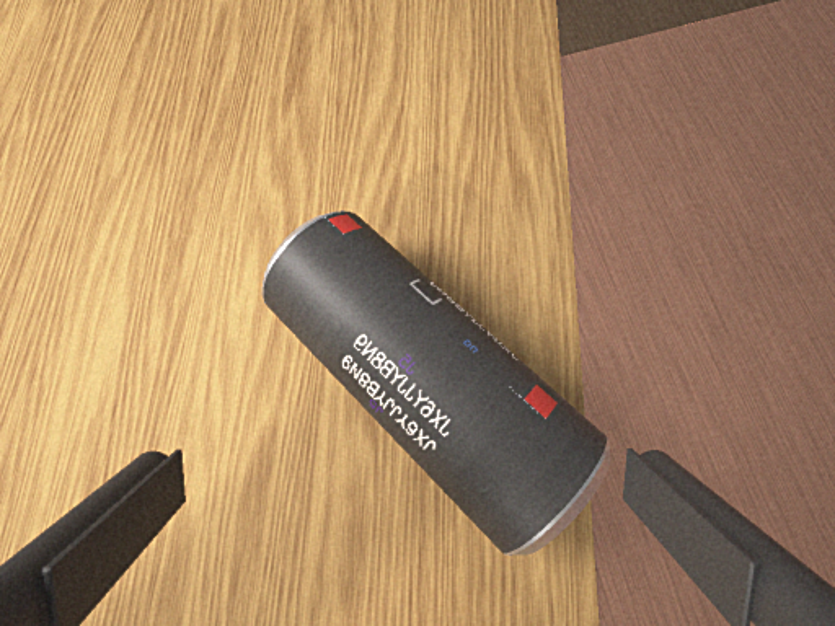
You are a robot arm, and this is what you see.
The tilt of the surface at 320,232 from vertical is 74 degrees.
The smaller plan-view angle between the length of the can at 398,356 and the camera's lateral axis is 45 degrees.
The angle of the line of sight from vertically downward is 18 degrees.
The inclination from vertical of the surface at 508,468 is 75 degrees.
